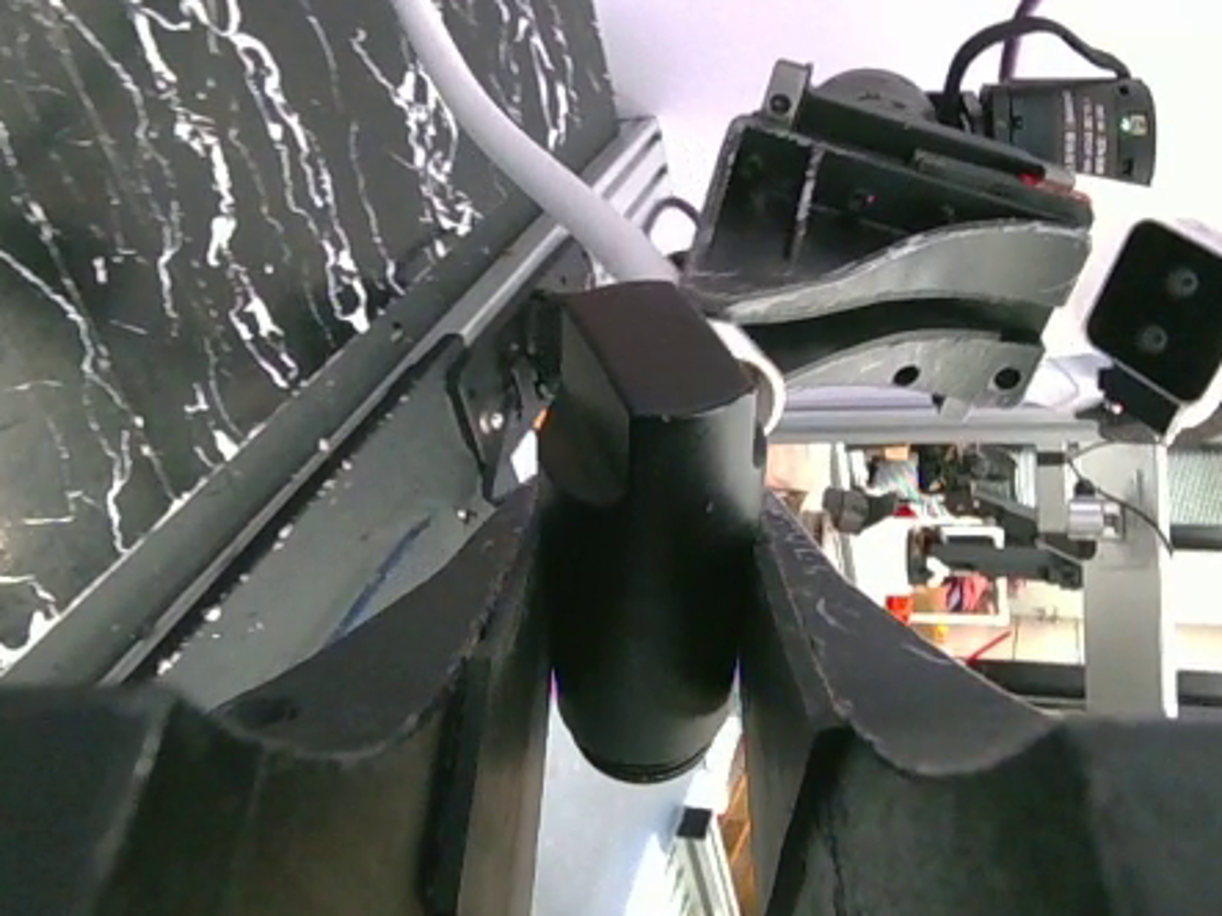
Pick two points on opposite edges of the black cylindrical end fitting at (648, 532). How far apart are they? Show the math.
Physical size ≈ 2.3 cm
Edges: (542, 532), (754, 532)
Size in the image = 754 - 542 = 212 px
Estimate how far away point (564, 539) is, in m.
0.116
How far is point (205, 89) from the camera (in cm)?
41.8
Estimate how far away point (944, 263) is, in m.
0.271
